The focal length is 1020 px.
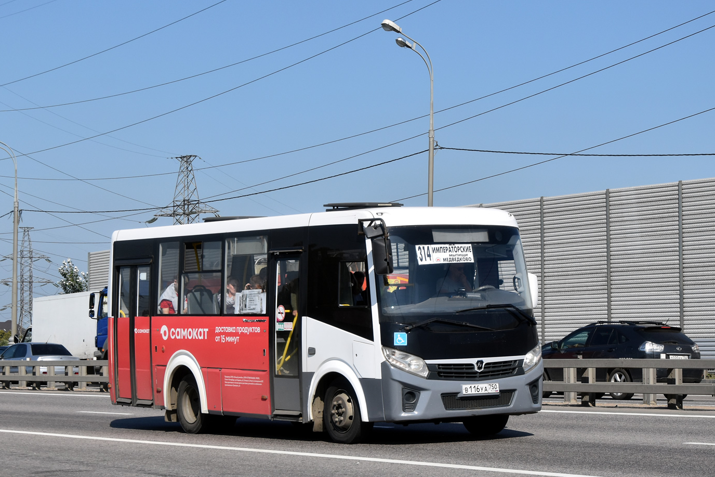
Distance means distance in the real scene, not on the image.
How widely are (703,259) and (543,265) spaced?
597cm

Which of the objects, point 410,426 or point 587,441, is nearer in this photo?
point 587,441

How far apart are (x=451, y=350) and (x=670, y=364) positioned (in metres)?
7.48

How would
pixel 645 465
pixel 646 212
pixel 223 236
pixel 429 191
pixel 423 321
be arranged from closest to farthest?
pixel 645 465
pixel 423 321
pixel 223 236
pixel 429 191
pixel 646 212

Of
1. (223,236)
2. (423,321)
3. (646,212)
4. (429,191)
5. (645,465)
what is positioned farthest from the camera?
(646,212)

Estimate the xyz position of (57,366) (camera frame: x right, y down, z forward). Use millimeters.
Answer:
(-9112, 3889, 30967)

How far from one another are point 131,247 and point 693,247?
66.2 ft

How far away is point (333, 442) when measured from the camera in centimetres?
1238

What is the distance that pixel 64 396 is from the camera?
1069 inches

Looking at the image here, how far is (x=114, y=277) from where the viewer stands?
53.3 ft

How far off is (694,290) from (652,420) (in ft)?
56.0

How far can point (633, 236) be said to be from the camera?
3242cm

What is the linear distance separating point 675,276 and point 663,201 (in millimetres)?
2338

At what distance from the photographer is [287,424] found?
15655mm

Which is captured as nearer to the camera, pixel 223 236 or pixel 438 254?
pixel 438 254

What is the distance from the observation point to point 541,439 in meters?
12.2

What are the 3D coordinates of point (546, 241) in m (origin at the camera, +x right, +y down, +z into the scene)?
(6.47, 0.11, 34.89)

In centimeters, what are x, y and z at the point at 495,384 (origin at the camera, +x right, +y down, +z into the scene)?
(160, 169, 1178)

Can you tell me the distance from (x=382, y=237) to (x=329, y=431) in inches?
101

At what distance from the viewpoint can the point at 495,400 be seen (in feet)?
38.7

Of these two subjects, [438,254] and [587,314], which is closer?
[438,254]

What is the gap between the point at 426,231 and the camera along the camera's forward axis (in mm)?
12017

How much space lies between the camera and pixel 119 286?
53.0ft
